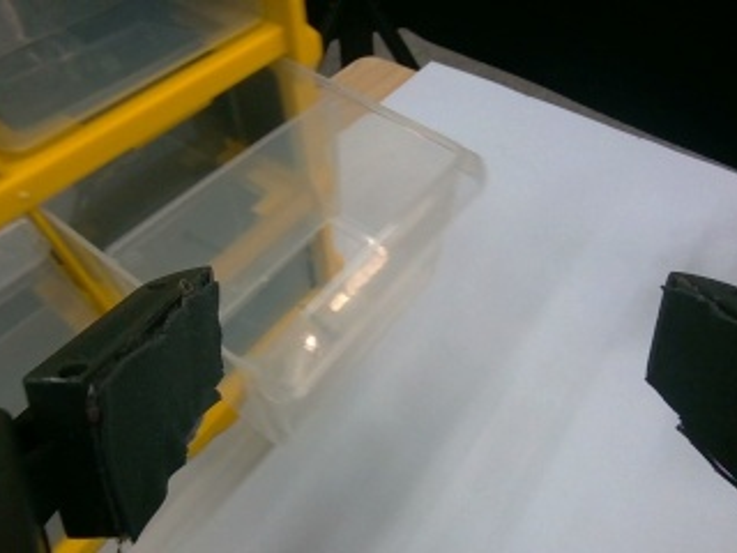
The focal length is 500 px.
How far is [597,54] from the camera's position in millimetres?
1222

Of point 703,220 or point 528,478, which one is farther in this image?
point 703,220

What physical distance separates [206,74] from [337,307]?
0.369 feet

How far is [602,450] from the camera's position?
0.31m

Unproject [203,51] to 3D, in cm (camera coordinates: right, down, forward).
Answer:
(-6.4, -8.7, 19.7)

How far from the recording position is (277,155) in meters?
0.21

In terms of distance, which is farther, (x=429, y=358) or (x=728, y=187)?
(x=728, y=187)

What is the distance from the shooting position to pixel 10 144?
0.519 ft

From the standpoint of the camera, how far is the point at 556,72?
1.33 m

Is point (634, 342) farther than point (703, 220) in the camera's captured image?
No

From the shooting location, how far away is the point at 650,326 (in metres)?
0.36

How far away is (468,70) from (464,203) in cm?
149.2

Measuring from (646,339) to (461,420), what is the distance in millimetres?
153

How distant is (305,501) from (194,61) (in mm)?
242

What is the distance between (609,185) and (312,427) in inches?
13.45

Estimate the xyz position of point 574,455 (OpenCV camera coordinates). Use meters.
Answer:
(0.131, 0.113, 0.310)

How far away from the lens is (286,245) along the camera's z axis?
9.99 inches

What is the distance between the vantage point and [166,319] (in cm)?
7.7

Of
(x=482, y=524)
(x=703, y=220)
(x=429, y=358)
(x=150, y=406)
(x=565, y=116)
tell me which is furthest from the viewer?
(x=565, y=116)

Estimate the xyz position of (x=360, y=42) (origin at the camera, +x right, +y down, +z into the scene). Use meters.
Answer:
(-0.022, -0.679, 1.452)

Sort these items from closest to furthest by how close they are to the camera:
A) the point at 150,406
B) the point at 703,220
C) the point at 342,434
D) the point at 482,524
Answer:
1. the point at 150,406
2. the point at 482,524
3. the point at 342,434
4. the point at 703,220

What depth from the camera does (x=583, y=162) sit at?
1.550 feet

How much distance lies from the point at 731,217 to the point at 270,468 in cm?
43.2
